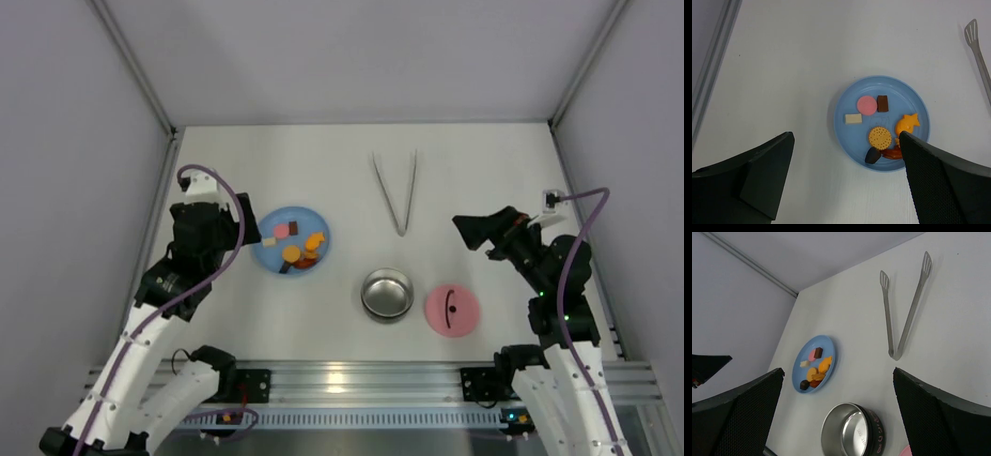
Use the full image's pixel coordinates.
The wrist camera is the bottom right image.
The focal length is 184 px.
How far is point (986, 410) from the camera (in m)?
0.07
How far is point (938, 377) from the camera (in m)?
0.33
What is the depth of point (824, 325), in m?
0.67
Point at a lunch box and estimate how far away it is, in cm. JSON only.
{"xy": [875, 433], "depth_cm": 33.0}
